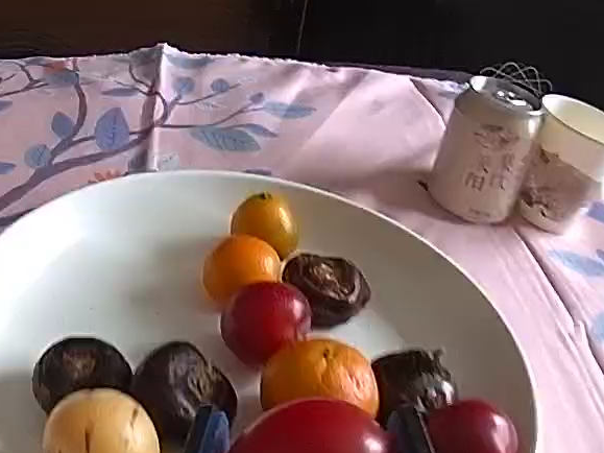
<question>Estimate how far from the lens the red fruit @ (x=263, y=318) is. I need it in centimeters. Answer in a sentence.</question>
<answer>In this image, the depth of the red fruit @ (x=263, y=318) is roughly 27.2 cm.</answer>
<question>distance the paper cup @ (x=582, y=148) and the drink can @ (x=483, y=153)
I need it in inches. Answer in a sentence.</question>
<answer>The Euclidean distance from the paper cup @ (x=582, y=148) to the drink can @ (x=483, y=153) measures 2.8 in.</answer>
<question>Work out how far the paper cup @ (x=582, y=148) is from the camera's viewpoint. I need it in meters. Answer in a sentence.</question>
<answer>The range from the camera to the paper cup @ (x=582, y=148) is 0.403 m.</answer>
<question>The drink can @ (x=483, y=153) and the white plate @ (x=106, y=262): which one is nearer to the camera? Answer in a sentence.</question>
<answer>For the drink can @ (x=483, y=153) versus the white plate @ (x=106, y=262), closer to the camera is the white plate.</answer>
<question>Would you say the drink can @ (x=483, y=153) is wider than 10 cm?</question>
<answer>Nope</answer>
